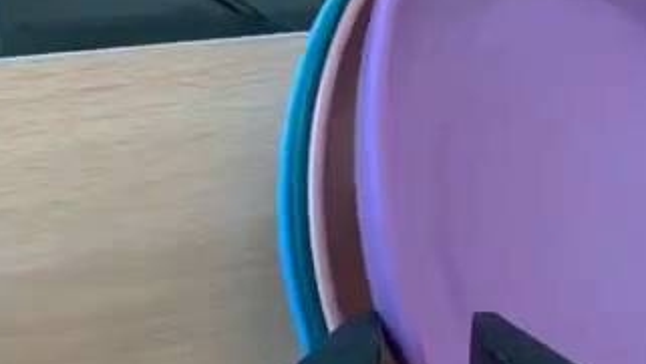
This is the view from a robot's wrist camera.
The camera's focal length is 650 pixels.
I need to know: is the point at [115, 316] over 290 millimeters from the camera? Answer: nope
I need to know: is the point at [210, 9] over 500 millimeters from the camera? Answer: yep
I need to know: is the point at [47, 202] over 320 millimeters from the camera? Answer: nope
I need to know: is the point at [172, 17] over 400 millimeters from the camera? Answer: yep
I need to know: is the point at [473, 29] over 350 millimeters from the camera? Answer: nope
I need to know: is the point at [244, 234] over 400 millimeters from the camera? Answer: nope
